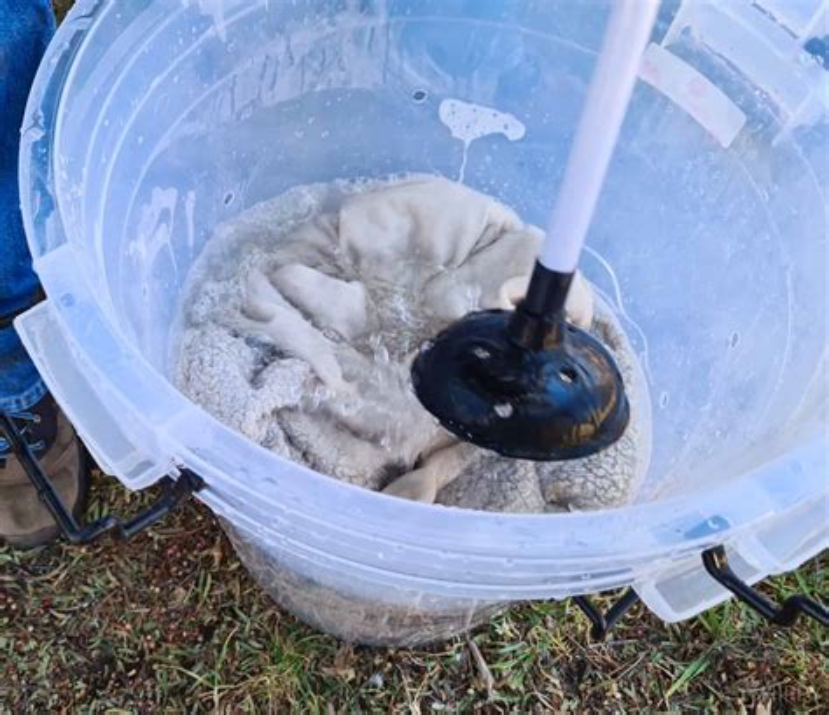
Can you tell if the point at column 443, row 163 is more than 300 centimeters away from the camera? No.
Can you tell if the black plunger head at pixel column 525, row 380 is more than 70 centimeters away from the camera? Yes.
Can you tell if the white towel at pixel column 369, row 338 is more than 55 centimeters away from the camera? Yes.
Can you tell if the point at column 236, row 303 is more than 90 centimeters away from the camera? Yes.
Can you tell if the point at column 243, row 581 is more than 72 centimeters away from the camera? Yes.
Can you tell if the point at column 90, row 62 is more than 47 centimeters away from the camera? Yes.
